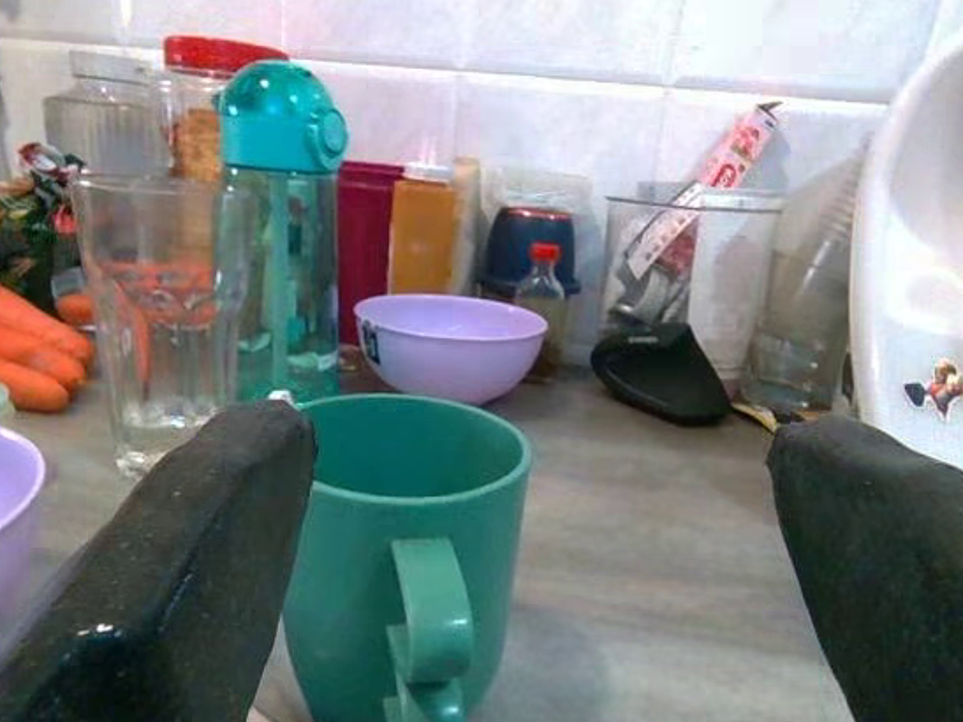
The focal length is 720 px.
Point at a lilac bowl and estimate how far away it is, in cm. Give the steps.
Position in the image: (439, 346)
Endpoints: (359, 331), (533, 360)
Apparent size = sqrt((533 - 359)^2 + (360 - 331)^2) = 176 px
True size ≈ 12.1 cm
Depth = focal length * true size / apparent size = 720 * 12.1 / 176 = 49.5 cm
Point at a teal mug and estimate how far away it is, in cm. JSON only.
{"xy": [400, 587], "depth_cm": 18.2}
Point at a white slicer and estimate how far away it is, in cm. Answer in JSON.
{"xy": [948, 302], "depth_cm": 37.2}
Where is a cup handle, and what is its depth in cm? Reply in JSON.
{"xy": [432, 645], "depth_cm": 16.0}
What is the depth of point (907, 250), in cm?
38.9
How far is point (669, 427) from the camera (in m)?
0.531
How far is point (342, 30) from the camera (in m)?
0.678
